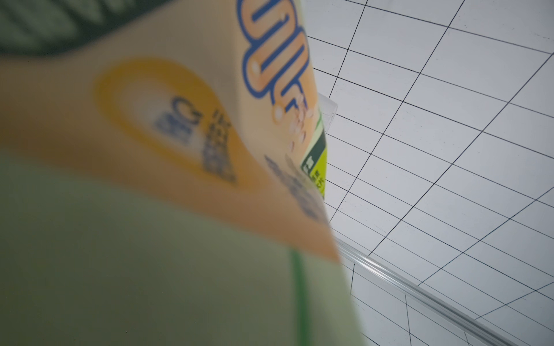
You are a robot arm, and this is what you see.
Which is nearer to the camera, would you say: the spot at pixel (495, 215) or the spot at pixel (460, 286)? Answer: The spot at pixel (495, 215).
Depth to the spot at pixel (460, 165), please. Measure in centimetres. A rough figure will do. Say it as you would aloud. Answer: Forty-four centimetres.
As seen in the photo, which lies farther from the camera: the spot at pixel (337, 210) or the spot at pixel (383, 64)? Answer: The spot at pixel (337, 210).
